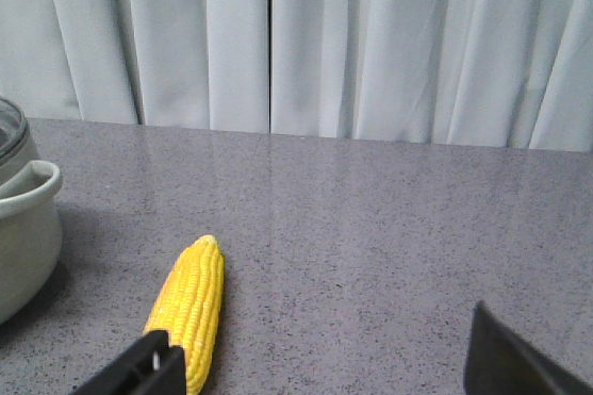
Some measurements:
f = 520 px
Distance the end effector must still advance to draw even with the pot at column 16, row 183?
~262 mm
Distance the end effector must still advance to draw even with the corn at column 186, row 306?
~236 mm
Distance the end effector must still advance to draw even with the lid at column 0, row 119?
~347 mm
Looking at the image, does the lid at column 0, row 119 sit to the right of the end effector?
no
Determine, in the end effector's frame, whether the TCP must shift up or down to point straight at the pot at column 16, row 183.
down
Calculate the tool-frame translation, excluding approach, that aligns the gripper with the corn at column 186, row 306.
96 mm left / 122 mm down
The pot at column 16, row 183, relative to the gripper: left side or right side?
left
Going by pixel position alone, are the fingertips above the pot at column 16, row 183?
no
